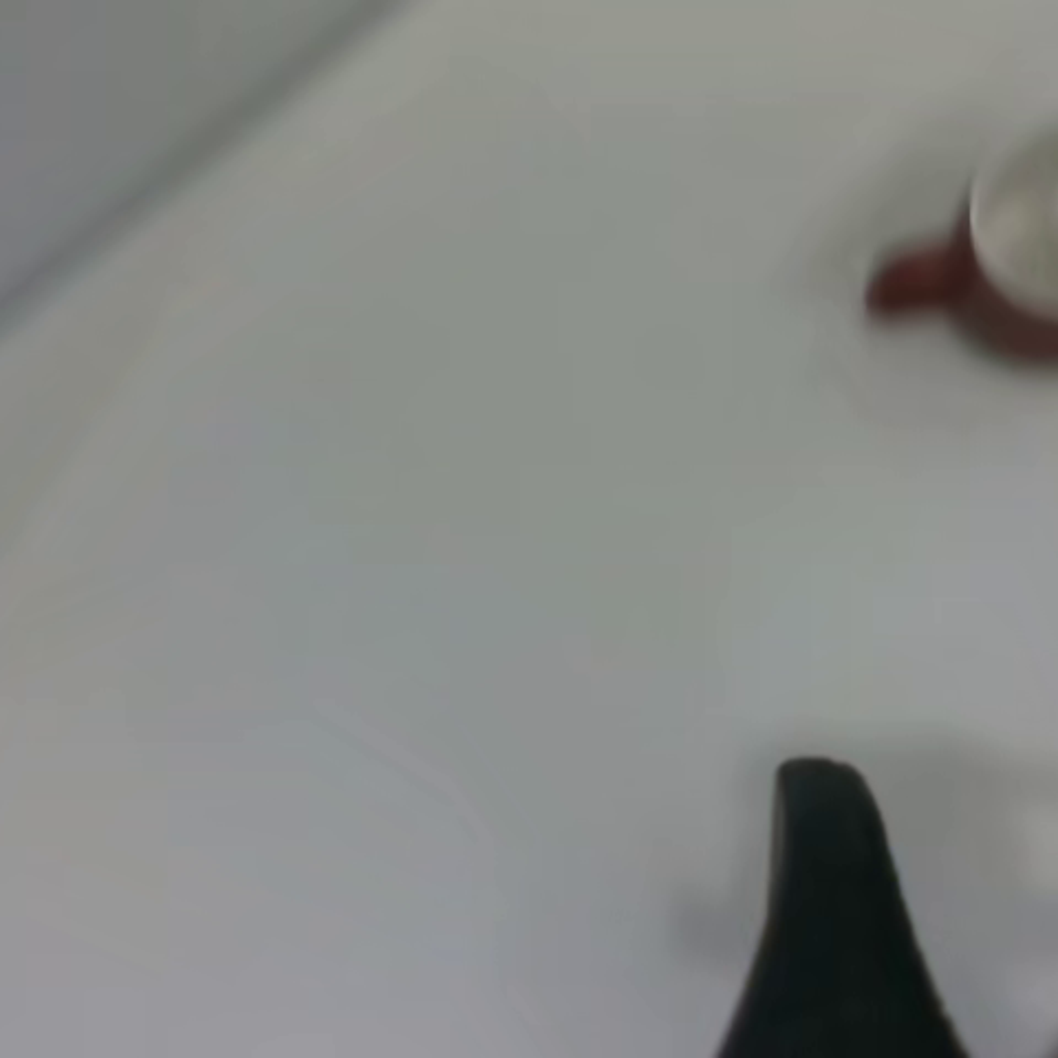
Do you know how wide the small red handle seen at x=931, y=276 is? My estimate is 27mm.
